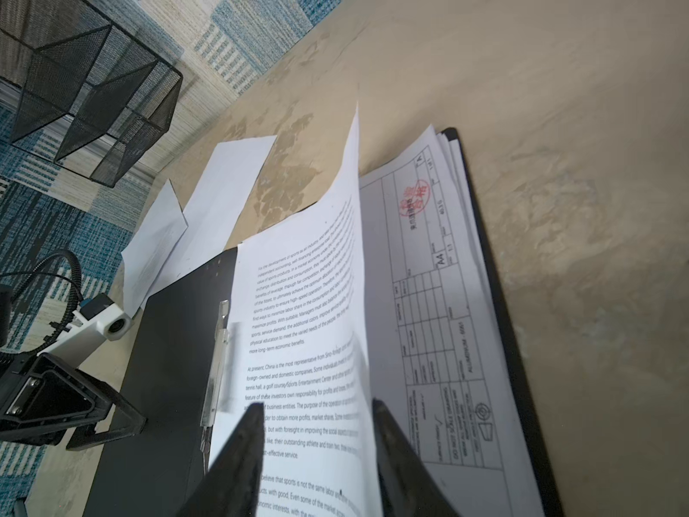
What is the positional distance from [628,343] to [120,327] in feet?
1.41

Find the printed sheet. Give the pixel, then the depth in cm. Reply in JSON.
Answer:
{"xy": [310, 313], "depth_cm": 21.6}

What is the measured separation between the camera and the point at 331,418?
6.93 inches

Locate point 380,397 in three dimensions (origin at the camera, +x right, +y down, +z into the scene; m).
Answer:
(0.019, 0.072, 0.166)

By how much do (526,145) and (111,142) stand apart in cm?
88.8

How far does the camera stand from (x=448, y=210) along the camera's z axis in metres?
0.18

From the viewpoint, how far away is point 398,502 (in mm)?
67

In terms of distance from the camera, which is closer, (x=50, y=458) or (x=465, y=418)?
(x=465, y=418)

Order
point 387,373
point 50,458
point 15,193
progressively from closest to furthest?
point 387,373 < point 50,458 < point 15,193

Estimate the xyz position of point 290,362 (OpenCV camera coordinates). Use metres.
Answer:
(-0.041, 0.071, 0.212)

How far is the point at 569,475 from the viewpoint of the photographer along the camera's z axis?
116mm

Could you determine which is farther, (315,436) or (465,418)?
(315,436)

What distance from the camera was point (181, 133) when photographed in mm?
660

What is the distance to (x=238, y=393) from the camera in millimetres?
233

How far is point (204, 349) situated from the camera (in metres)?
0.29

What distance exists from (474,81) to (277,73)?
34.8 cm

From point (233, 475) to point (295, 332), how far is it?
6.14 inches

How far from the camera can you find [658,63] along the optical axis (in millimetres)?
147
